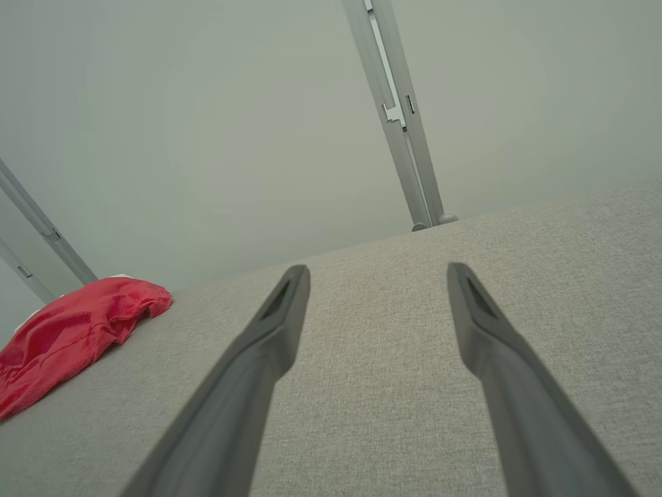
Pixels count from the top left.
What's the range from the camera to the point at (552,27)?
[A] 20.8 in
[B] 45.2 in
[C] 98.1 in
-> [A] 20.8 in
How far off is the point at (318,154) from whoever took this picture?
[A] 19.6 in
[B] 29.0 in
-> [B] 29.0 in
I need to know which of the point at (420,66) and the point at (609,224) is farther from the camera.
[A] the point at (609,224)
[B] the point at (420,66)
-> [B] the point at (420,66)
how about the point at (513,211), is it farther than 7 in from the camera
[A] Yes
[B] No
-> [A] Yes
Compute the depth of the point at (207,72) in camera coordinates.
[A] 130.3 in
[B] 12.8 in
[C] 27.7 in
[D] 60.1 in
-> [C] 27.7 in
